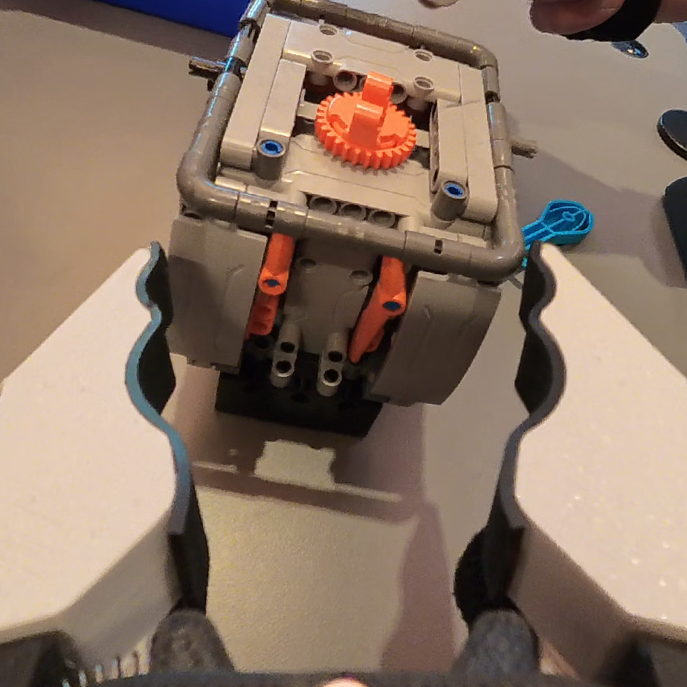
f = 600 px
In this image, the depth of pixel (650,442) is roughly 3in.
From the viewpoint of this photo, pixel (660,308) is 12in away.
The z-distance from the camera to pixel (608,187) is 14in.
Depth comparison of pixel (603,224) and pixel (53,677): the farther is pixel (603,224).
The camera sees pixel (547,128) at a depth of 15in.
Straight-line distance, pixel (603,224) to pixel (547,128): 3in.
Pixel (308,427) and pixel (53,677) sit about 6in from each other.
